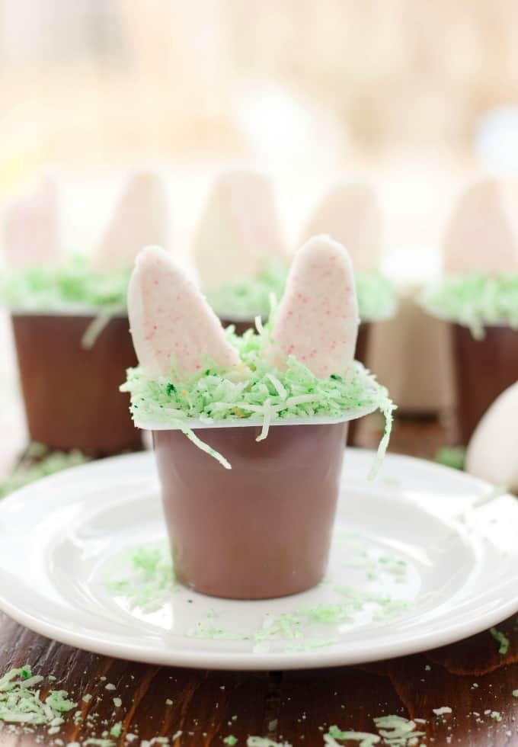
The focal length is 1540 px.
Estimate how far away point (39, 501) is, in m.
0.506
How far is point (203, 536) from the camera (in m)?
0.457
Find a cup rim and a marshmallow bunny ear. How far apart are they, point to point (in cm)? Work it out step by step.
Cup rim: at (252, 421), depth ≈ 43.4 cm
Marshmallow bunny ear: at (319, 309), depth ≈ 45.4 cm
Offset in the image plane ≈ 3.8 cm
Depth offset = 45.4 - 43.4 = 2.0 cm
Distance = √(offset in the image plane² + depth offset²) = √(3.8² + 2.0²) = 4.3 cm
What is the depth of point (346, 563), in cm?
48.5
